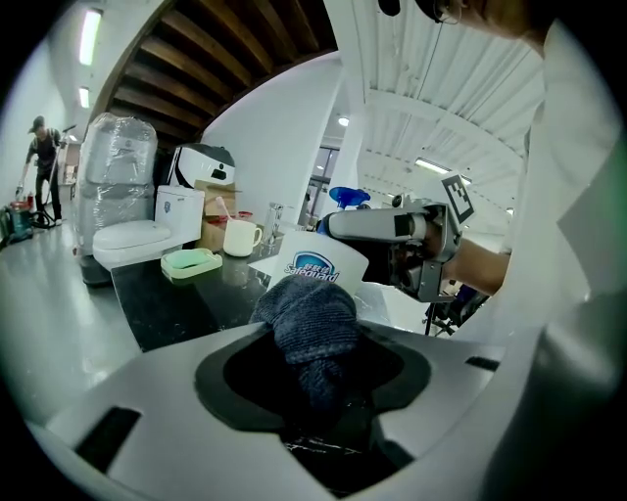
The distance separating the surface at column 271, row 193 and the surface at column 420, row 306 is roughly three hundred four centimetres.
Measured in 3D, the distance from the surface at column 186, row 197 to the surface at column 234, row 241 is sixty-seven centimetres.
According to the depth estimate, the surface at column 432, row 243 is thirteen centimetres from the camera.
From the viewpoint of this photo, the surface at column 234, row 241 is thirty-eight centimetres away.
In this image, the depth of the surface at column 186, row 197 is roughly sixty-eight centimetres.
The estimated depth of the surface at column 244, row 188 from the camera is one hundred thirty-three centimetres.
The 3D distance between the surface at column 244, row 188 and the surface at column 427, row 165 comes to two hundred ninety-seven centimetres.
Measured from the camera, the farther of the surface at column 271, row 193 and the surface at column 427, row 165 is the surface at column 427, row 165.
